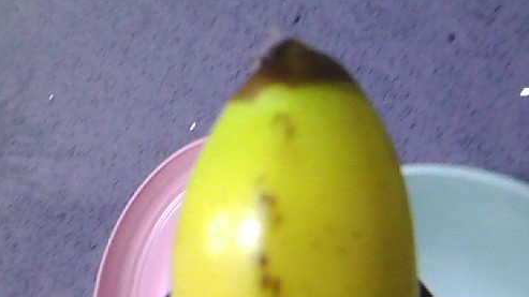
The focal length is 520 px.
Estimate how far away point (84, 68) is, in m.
0.58
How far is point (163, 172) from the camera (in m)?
0.40
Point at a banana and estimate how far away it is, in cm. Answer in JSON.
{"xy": [296, 291], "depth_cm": 6.4}
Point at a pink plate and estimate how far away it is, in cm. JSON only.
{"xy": [134, 281], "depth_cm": 40.5}
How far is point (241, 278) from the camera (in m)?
0.07
